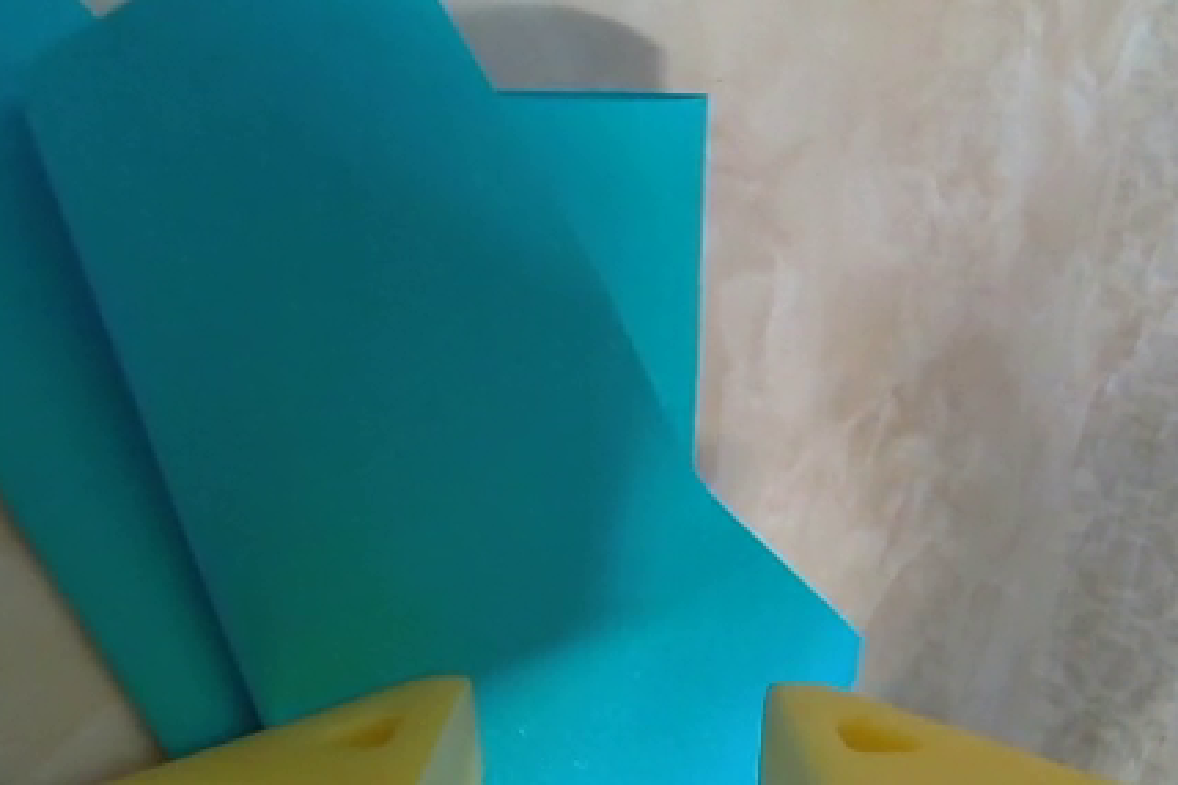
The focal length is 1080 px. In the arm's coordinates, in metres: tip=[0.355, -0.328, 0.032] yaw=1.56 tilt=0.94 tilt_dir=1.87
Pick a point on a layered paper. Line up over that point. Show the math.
Layered paper: pixel (358, 358)
Spot straight below the gripper: (551, 703)
Offset right in the image ≈ -0.016 m
Offset up in the image ≈ 0.035 m
Image right, in the arm's axes = (cos(yaw), sin(yaw)) = (cos(1.56), sin(1.56)) = (0.011, 1.000)
Image up, in the arm's axes = (-sin(yaw), cos(yaw)) = (-1.000, 0.011)
Move = offset right × image right + offset up × image up = -0.016 × (0.011, 1.000) + 0.035 × (-1.000, 0.011) = (-0.035, -0.016) m
New position = tip + move = (0.355, -0.328) + (-0.035, -0.016) = (0.320, -0.344) m
Distance to move = √((-0.035)² + (-0.016)²) = 0.038 m
Lined up to begin with (within 0.02 m)? 0.038 ≥ 0.02, so no
